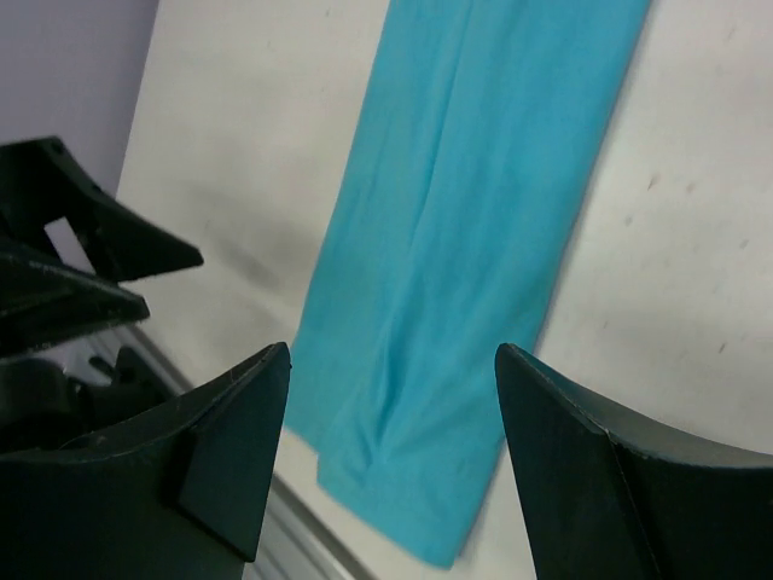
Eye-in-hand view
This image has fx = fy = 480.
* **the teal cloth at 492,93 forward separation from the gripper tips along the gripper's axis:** 6.6 inches.
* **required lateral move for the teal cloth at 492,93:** Right.
